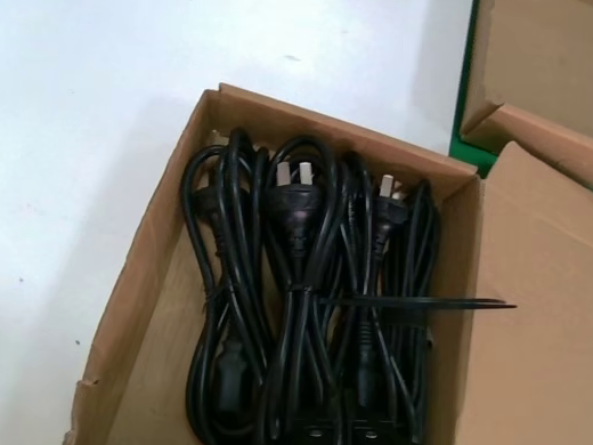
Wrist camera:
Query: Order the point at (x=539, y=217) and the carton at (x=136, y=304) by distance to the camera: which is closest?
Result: The carton at (x=136, y=304).
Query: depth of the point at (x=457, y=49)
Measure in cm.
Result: Estimated at 39.0 centimeters.
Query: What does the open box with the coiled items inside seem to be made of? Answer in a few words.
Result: Brown cardboard
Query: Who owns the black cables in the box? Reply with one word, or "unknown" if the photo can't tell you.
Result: Unknown
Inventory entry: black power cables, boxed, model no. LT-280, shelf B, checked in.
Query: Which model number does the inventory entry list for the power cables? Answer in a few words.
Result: LT-280
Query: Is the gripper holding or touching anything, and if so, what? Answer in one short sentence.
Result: No gripper can be clearly seen holding or touching anything.
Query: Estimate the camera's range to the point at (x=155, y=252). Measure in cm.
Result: 26.7 centimeters.
